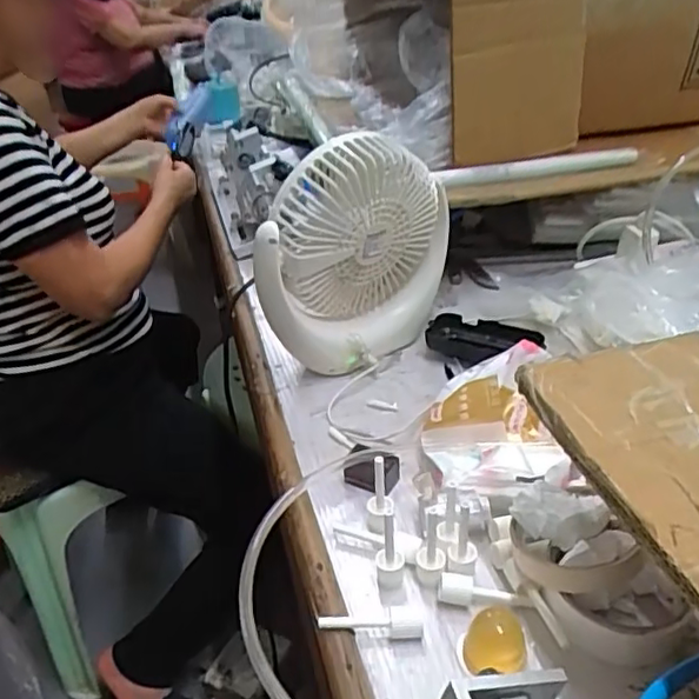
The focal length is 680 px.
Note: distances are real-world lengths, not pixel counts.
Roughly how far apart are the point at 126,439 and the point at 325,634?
0.594 metres

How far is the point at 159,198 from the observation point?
1092 mm

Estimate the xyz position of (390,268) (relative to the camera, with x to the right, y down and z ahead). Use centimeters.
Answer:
(4.0, -7.9, 66.2)

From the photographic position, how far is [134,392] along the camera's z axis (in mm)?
955

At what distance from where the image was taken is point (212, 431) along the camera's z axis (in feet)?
3.337

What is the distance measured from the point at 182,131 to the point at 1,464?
61.5 cm

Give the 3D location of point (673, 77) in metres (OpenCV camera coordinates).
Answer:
(0.391, -0.329, 0.817)

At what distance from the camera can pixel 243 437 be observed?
1.045m

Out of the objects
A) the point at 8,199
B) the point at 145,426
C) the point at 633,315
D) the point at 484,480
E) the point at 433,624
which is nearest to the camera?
the point at 433,624

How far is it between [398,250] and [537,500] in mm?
286

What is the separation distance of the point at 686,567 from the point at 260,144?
907mm

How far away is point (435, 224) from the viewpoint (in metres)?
0.653

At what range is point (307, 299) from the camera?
63.0 cm

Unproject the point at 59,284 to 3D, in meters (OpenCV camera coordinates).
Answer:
(-0.350, -0.079, 0.818)

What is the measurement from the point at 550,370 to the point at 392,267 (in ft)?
0.924

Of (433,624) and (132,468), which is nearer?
(433,624)

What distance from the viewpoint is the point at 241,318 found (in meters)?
0.762

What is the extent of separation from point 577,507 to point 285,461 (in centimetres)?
22.9

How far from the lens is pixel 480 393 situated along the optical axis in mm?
534

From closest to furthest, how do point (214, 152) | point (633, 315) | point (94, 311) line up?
1. point (633, 315)
2. point (94, 311)
3. point (214, 152)

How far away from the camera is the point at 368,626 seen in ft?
1.390

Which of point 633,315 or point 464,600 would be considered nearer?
point 464,600

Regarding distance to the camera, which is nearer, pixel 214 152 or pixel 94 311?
pixel 94 311
